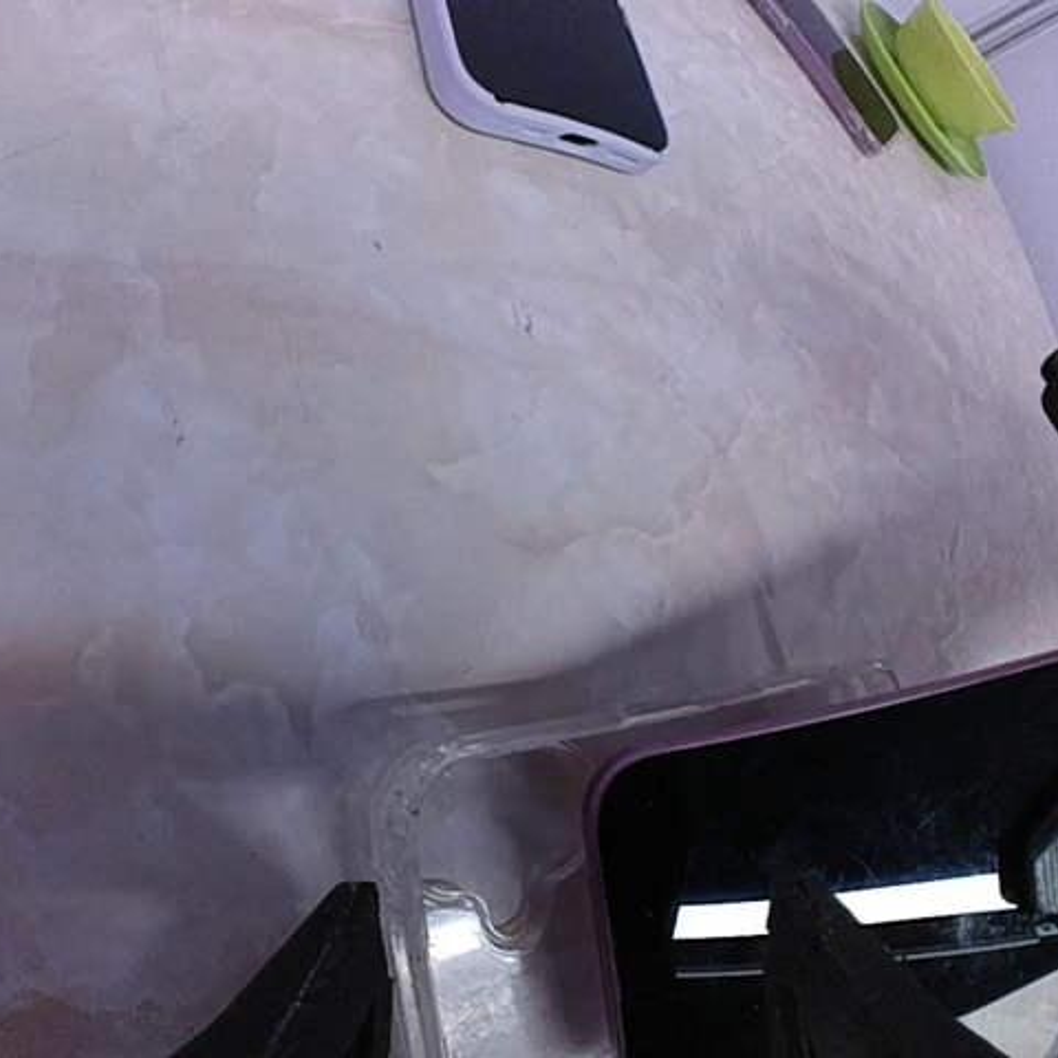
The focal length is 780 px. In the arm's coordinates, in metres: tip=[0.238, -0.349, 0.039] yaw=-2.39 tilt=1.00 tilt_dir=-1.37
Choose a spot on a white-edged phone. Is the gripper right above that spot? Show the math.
White-edged phone: pixel (527, 71)
Spot straight below the gripper: (449, 892)
Gap right in the image ≈ 0.003 m
Gap up in the image ≈ 0.179 m
Image right, in the arm's axes = (cos(yaw), sin(yaw)) = (cos(-2.39), sin(-2.39)) = (-0.731, -0.683)
Image up, in the arm's axes = (-sin(yaw), cos(yaw)) = (0.683, -0.731)
Move = gap right * image right + gap up * image up = 0.003 * (-0.731, -0.683) + 0.179 * (0.683, -0.731) = (0.120, -0.133) m
New position = tip + move = (0.238, -0.349) + (0.120, -0.133) = (0.358, -0.482) m
Length of the move = sqrt(0.120^2 + (-0.133)^2) = 0.179 m
Lined up (within 0.02 m)? 0.179 >= 0.02, so no
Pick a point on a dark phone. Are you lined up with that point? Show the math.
Dark phone: pixel (845, 100)
Spot straight below the gripper: (449, 892)
Gap right in the image ≈ 0.190 m
Gap up in the image ≈ 0.321 m
Image right, in the arm's axes = (cos(yaw), sin(yaw)) = (cos(-2.39), sin(-2.39)) = (-0.731, -0.683)
Image up, in the arm's axes = (-sin(yaw), cos(yaw)) = (0.683, -0.731)
Move = gap right * image right + gap up * image up = 0.190 * (-0.731, -0.683) + 0.321 * (0.683, -0.731) = (0.080, -0.364) m
New position = tip + move = (0.238, -0.349) + (0.080, -0.364) = (0.318, -0.713) m
Length of the move = sqrt(0.080^2 + (-0.364)^2) = 0.373 m
Lined up (within 0.02 m)? 0.373 >= 0.02, so no
